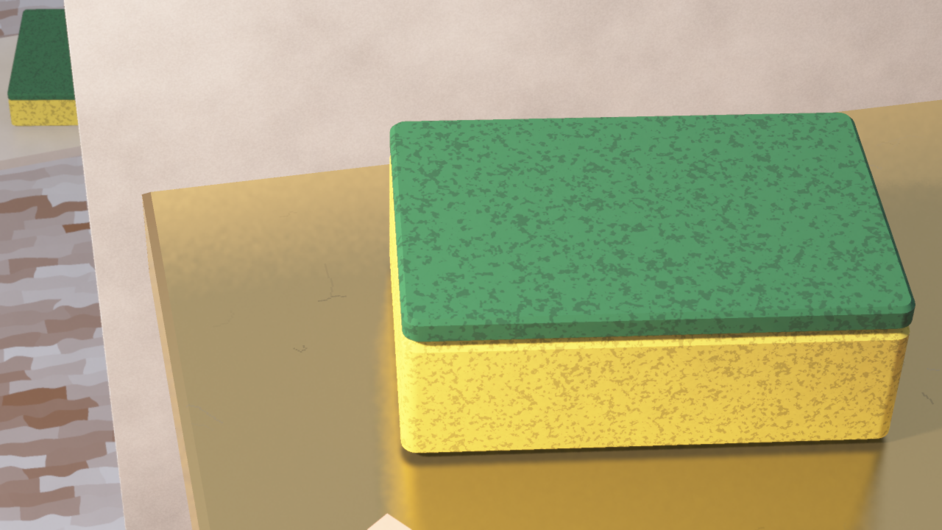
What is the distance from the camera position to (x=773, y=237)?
0.437m

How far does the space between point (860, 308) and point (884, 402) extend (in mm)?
26

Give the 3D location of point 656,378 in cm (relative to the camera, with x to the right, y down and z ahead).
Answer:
(3.7, 2.3, 42.9)

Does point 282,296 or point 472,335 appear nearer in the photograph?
point 472,335

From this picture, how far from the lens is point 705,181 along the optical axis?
450 millimetres

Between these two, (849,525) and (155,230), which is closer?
(849,525)

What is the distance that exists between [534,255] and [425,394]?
0.116 feet

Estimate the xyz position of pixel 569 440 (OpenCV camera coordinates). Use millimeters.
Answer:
(20, 36, 438)

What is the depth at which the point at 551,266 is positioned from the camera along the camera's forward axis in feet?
1.404

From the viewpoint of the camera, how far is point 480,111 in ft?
2.368

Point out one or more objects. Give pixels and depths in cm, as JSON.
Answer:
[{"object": "sponge", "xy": [642, 283], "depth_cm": 42.5}]

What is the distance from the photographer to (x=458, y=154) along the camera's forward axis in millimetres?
455

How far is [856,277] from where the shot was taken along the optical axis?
1.403 ft

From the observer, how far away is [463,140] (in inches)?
18.07

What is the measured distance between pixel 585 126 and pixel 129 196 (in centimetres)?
28.4

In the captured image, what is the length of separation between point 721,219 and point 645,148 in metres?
0.027

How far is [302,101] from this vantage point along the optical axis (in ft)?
2.305
